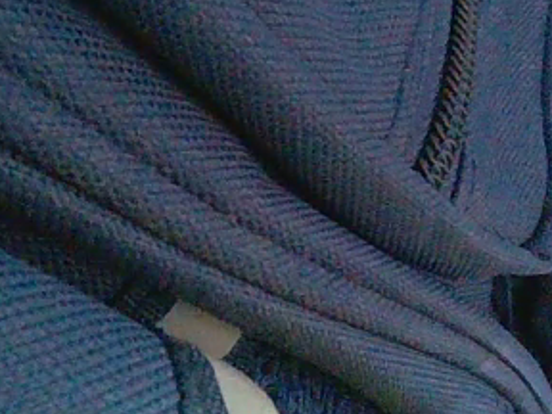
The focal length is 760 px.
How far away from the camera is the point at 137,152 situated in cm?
7.9

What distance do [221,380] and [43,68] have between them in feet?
0.112

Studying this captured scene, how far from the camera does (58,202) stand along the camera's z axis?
0.243 ft

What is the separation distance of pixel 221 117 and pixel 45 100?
22 millimetres

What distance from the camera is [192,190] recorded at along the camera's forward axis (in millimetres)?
84

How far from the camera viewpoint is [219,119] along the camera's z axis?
8.9cm

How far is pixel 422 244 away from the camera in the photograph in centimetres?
11.3

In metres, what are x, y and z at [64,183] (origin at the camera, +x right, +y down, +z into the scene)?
(-0.021, -0.002, 0.075)

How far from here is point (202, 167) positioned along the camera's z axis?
85 millimetres

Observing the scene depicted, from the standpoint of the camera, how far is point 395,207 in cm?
10.5

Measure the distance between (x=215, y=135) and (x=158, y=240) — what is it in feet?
0.048

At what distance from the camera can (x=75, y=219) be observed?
0.247ft

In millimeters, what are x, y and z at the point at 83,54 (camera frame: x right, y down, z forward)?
(-19, -15, 75)

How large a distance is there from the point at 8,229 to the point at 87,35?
2.1cm

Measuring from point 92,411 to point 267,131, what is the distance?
4.3 centimetres

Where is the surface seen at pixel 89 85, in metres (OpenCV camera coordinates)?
(-0.019, -0.012, 0.076)

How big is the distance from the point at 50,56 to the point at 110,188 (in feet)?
0.046

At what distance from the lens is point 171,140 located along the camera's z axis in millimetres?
82
